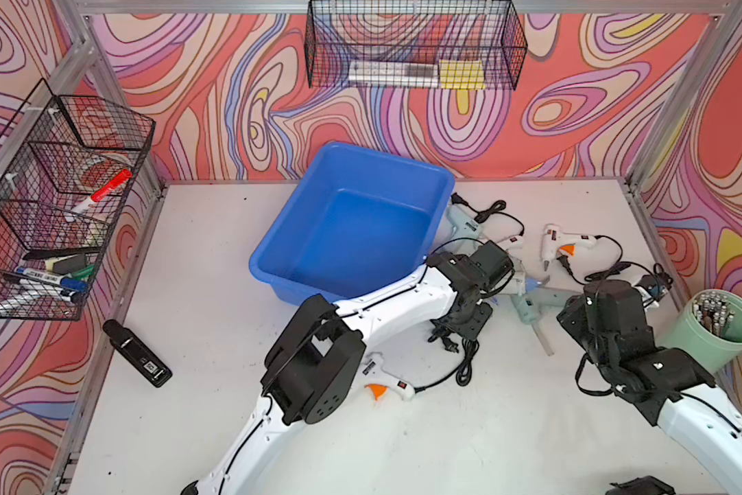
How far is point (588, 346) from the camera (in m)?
0.691
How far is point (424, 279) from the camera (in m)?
0.668
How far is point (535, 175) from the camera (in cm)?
127.0
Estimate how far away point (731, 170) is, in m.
0.936
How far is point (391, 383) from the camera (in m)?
0.894
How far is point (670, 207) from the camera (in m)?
1.141
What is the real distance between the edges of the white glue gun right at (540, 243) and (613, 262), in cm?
16.0
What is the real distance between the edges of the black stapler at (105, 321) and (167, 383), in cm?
15.9
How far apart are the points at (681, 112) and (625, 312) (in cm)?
69.5
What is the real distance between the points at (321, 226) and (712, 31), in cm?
86.4
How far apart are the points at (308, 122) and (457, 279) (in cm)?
60.1
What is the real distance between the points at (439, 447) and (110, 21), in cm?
97.7
